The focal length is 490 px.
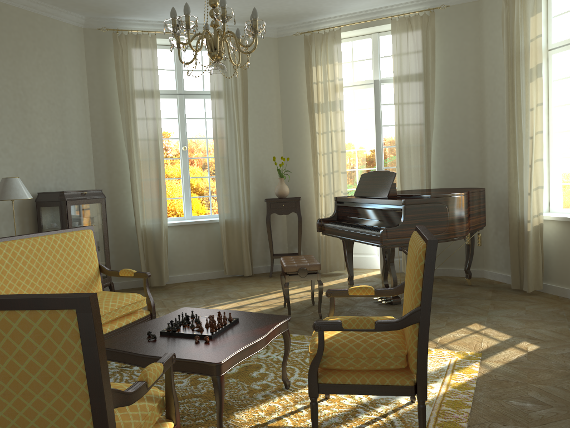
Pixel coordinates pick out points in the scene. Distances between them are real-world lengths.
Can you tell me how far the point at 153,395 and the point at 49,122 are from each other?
4.92 metres

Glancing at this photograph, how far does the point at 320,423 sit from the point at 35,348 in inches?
70.2

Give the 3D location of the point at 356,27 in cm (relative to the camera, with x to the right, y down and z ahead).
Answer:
(99, -258, 682)

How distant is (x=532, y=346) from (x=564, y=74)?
3.23 m

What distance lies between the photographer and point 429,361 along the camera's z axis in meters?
3.65

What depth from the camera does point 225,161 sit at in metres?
7.03

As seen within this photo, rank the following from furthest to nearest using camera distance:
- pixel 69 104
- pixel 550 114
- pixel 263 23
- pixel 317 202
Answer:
pixel 317 202 → pixel 69 104 → pixel 550 114 → pixel 263 23

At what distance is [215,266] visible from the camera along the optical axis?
284 inches

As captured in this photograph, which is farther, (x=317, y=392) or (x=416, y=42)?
(x=416, y=42)

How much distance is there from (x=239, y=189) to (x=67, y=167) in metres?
2.27

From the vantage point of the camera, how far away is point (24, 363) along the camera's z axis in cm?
156

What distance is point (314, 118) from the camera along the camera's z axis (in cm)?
706

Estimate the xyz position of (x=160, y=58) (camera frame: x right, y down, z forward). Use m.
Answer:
(-1.80, -2.24, 7.11)

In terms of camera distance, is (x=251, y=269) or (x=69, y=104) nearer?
(x=69, y=104)

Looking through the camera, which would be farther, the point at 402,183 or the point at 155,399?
the point at 402,183

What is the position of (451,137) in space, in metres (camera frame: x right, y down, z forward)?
(2.16, -0.99, 6.42)

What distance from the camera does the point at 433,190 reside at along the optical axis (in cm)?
574

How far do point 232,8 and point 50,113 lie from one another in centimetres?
261

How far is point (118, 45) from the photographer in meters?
6.43

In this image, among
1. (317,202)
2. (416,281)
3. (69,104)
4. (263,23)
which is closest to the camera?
(416,281)

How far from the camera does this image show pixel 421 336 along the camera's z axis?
7.72ft

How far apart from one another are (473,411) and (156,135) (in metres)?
5.15

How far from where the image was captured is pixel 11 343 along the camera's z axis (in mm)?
1547
